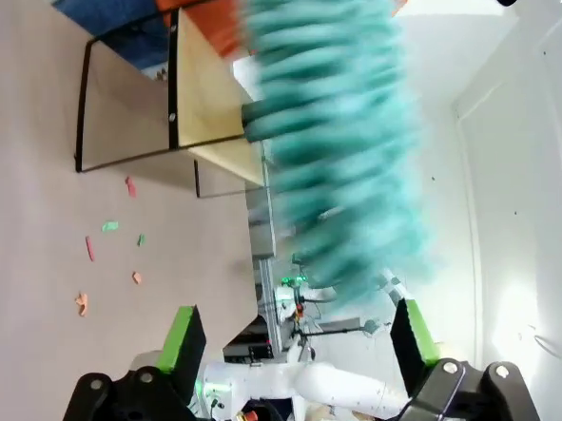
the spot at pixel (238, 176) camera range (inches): 23.8
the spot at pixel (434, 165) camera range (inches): 154.3
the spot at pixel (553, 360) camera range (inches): 75.0
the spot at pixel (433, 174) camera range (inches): 154.3
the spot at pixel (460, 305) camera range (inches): 146.9
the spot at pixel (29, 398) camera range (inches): 9.7
